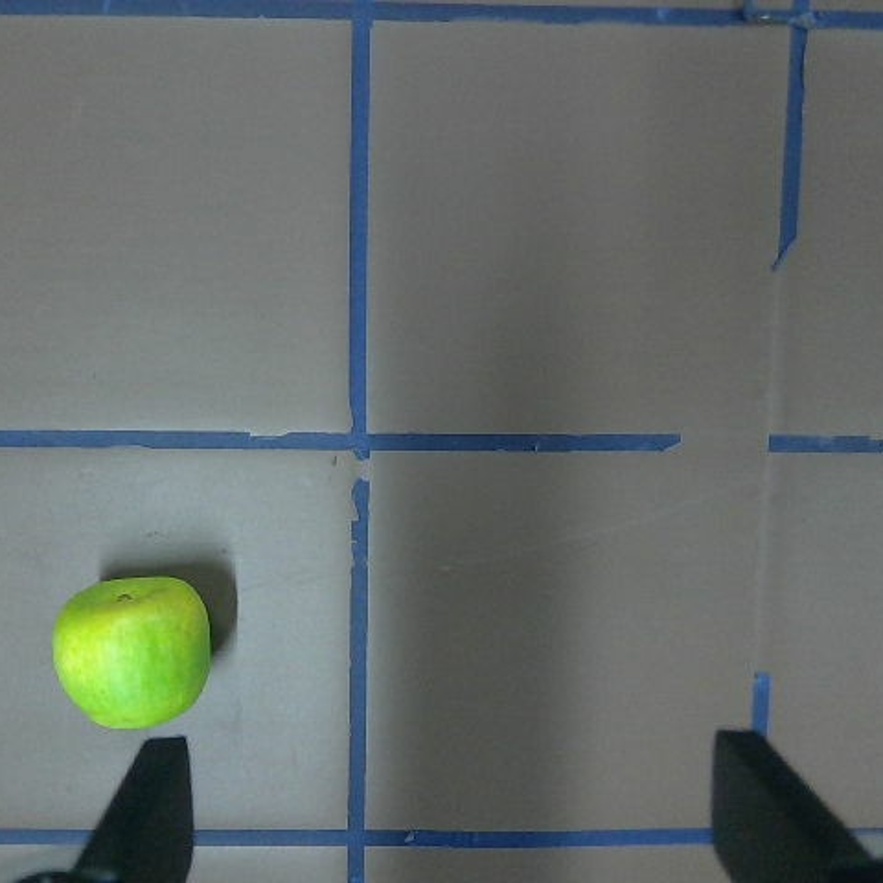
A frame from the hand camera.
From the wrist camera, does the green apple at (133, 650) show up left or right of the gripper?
To center on the green apple at (133, 650), the arm must translate left.
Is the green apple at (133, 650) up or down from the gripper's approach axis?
In the gripper's frame, pointing straight at the green apple at (133, 650) requires the gripper to move down.
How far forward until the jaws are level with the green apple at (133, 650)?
Only counting the approach direction, the green apple at (133, 650) is forward of the fingertip plane by 0.264m.
